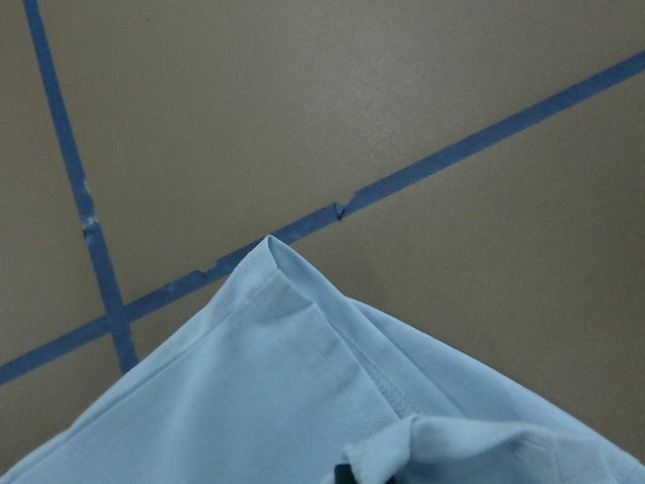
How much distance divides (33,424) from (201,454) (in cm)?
9.0

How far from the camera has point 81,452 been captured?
8.29 inches

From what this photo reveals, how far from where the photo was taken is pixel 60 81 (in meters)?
0.305

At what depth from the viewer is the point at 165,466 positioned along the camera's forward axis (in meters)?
0.204

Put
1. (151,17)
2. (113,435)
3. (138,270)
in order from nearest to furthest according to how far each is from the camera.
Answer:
1. (113,435)
2. (138,270)
3. (151,17)

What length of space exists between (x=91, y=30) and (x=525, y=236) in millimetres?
306

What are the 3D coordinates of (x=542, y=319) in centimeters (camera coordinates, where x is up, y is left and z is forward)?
(-3.5, -9.7, 20.5)

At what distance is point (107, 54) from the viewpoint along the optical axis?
0.307 meters

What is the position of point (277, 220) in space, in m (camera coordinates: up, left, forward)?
(0.011, 0.024, 0.243)

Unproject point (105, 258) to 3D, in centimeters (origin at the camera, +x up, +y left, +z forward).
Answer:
(-1.0, 11.8, 25.2)

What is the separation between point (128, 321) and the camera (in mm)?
237

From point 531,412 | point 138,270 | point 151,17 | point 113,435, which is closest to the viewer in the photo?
point 531,412

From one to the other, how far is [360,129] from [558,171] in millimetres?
103

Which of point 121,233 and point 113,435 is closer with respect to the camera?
point 113,435

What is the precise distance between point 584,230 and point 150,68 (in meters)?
0.266

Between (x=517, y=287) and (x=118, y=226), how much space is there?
20.9 centimetres

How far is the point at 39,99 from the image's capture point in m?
0.302

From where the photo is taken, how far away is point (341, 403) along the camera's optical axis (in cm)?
20.2

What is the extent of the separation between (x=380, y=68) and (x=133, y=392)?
21.5 centimetres

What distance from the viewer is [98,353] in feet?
0.764

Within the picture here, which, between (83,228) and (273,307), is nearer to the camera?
(273,307)

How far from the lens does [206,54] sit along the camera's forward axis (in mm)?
292

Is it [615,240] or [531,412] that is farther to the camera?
[615,240]
